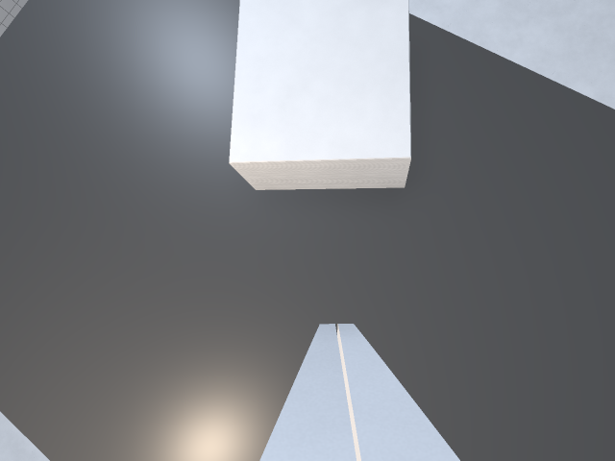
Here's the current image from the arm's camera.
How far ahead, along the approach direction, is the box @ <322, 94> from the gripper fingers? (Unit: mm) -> Roughly 304 millimeters.
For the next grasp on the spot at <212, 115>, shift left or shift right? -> Pretty sure it's left.
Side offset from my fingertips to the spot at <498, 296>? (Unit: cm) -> About 18.7 centimeters to the right, I think.
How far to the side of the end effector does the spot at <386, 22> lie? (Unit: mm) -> Looks like 72 millimeters to the right.
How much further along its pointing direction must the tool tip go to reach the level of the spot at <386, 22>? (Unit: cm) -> The spot at <386, 22>: 33.8 centimeters.
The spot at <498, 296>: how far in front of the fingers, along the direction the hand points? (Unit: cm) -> 23.6 centimeters or so.
